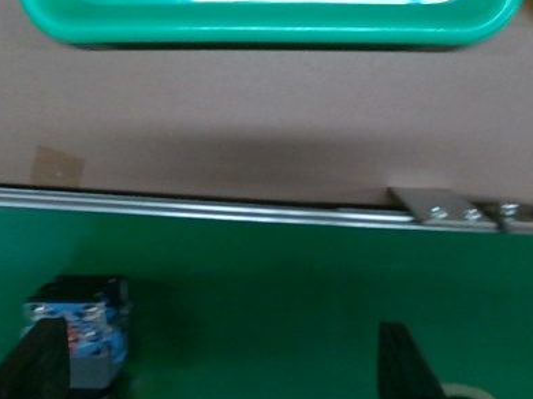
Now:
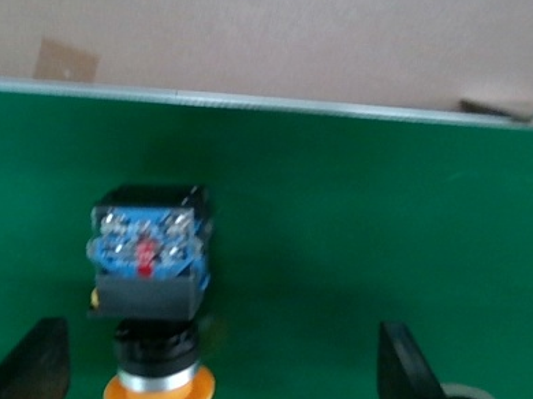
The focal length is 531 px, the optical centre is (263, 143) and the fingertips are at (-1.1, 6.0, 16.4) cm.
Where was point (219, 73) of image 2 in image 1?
[184, 170]
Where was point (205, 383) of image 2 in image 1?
out of view
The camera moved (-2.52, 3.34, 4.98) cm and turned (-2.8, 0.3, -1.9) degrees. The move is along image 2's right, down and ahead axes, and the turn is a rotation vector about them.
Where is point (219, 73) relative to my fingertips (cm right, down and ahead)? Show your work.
Match in image 1: (184, 170)
Lens distortion: small
Without the rotation = (184, 170) rotated by (2.8, -0.3, 1.9) degrees = (181, 141)
Disparity in y = 141 - 73 = 68 px
Pixels from centre = 141 - 143 = -2 px
Depth = (focal length * move down - pixels from centre * move ahead) / disparity = (531 * 3.34 - (-2) * 4.98) / 68 = (1773.54 - (-9.96)) / 68 = 1783.5 / 68 = 26.2 cm
Right of the camera = (x - centre x) * depth / focal length = (219 - 263) * 26.2 / 531 = -2.2 cm
Down from the camera = (y - centre y) * depth / focal length = (73 - 143) * 26.2 / 531 = -3.5 cm
Offset = (right, down, depth) - fingertips = (-2.2, -3.5, 26.2) - (-1.1, 6.0, 16.4) = (-1.1, -9.5, 9.8) cm
Between the fingers? no
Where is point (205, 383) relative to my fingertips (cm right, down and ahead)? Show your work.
Match in image 1: out of view, so can't triangulate
Depth by eye ≈ 17.4 cm
Right of the camera = (x - centre x) * depth / focal length = (205 - 263) * 17.4 / 531 = -1.9 cm
Down from the camera = (y - centre y) * depth / focal length = (383 - 143) * 17.4 / 531 = 7.9 cm
Offset = (right, down, depth) - fingertips = (-1.9, 7.9, 17.4) - (-1.1, 6.0, 16.4) = (-0.8, 1.9, 1.0) cm
Between the fingers? no
